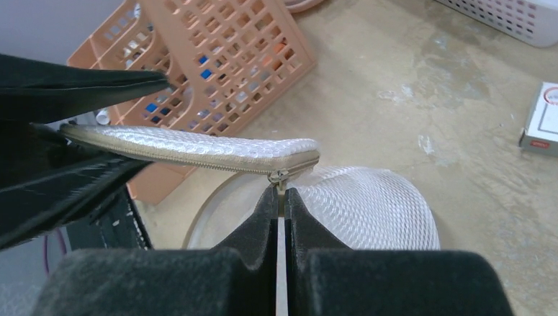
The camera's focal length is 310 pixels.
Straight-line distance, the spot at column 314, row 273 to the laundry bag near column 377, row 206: 29.3 cm.
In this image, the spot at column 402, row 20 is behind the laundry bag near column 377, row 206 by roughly 8.7 cm.
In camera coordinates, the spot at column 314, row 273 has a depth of 3.3 cm.
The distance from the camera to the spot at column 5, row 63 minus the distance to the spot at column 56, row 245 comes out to -40.7 cm.
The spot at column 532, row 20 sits 27.2 cm from the camera.
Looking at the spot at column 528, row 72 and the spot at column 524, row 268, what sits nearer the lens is the spot at column 524, row 268.
